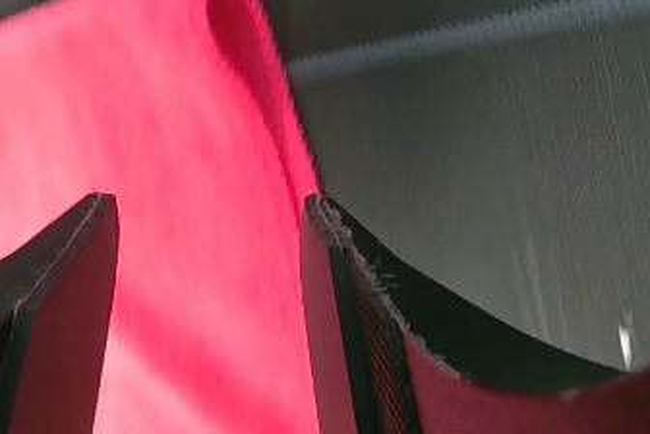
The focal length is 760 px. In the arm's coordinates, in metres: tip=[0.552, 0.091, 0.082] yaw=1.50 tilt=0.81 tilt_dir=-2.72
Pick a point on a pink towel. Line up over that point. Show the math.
Pink towel: pixel (136, 90)
Where the gripper would land: (304, 157)
Offset right in the picture ≈ -0.052 m
Offset up in the picture ≈ 0.014 m
Picture right, in the arm's axes = (cos(yaw), sin(yaw)) = (cos(1.50), sin(1.50)) = (0.071, 0.997)
Picture up, in the arm's axes = (-sin(yaw), cos(yaw)) = (-0.997, 0.071)
Move = offset right × picture right + offset up × picture up = -0.052 × (0.071, 0.997) + 0.014 × (-0.997, 0.071) = (-0.018, -0.051) m
Goal = tip + move = (0.552, 0.091) + (-0.018, -0.051) = (0.534, 0.040) m
Distance to move = √((-0.018)² + (-0.051)²) = 0.054 m
Lined up already (within 0.02 m)? 0.054 ≥ 0.02, so no
